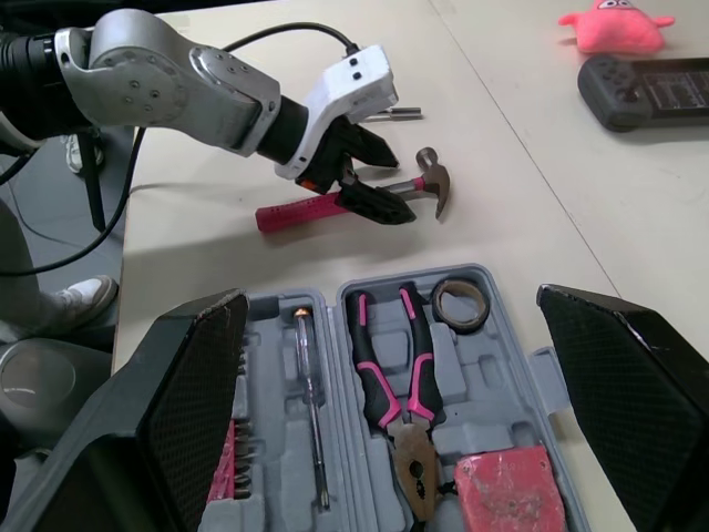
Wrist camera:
Operator: i need the depth for the surface at 18,128
Answer in cm.
Robot: 26.9cm
Operator: Please tell me whether the surface at 441,245 or the surface at 595,295 is farther from the camera.
Robot: the surface at 441,245
Operator: Which is farther from the spot the photo was taken from, the surface at 305,169 or the surface at 207,164?
Robot: the surface at 207,164
Operator: Camera distance of the surface at 27,152 (cm)?
Robot: 28.4cm
Operator: how far away is the surface at 343,282 from the camera in this shot
Answer in cm.
Robot: 34.9cm
